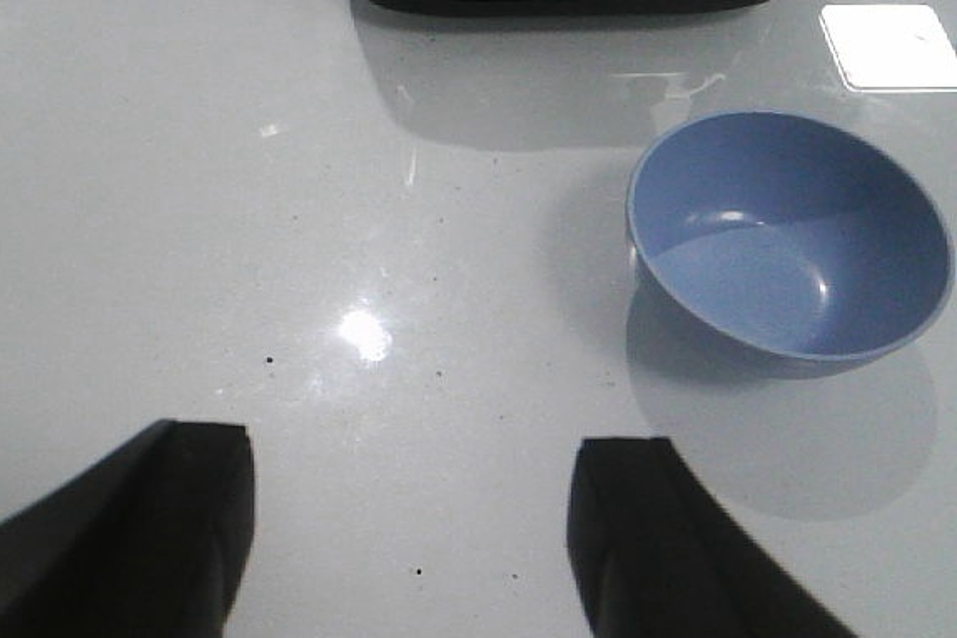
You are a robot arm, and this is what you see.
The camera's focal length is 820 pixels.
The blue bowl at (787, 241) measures 0.134 metres across.
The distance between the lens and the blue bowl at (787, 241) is 0.410 metres.
